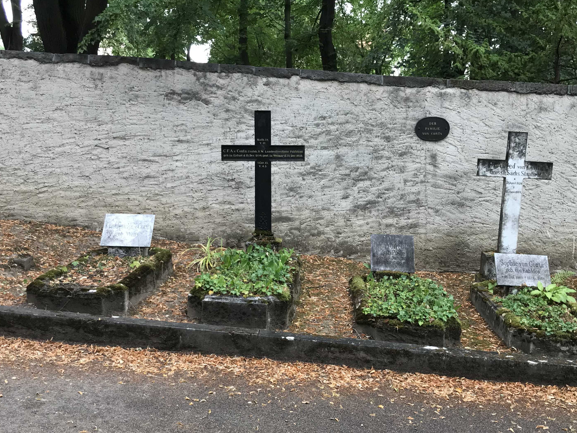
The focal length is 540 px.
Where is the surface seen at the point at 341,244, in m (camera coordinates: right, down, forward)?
(0.71, 0.38, 7.31)

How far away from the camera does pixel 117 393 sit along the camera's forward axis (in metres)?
3.84

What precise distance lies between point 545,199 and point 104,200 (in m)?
5.77

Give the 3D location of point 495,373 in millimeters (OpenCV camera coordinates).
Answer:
(1671, 1272, 4364)

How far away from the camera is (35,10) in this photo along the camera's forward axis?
8.11 meters

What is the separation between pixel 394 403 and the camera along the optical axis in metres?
3.91

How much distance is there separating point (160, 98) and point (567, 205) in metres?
5.42

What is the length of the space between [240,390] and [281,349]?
67 centimetres

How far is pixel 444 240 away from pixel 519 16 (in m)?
4.69

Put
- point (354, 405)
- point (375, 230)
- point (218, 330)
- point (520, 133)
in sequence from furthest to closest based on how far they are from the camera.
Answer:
point (375, 230) > point (520, 133) > point (218, 330) > point (354, 405)

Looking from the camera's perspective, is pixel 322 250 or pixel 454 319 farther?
pixel 322 250

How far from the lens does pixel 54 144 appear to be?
23.4ft

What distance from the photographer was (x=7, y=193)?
23.7 feet

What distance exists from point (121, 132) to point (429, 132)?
3961 mm

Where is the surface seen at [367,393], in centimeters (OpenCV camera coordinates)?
(59, 133, 405)

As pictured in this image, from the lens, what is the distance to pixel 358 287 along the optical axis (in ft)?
19.0

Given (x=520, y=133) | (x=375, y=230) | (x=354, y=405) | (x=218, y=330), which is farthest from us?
(x=375, y=230)

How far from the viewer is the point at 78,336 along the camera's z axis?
15.5 ft

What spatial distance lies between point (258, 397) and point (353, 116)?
4204 millimetres

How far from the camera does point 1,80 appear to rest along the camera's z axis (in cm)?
704

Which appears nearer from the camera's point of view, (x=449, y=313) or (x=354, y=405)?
(x=354, y=405)

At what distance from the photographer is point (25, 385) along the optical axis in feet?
12.7
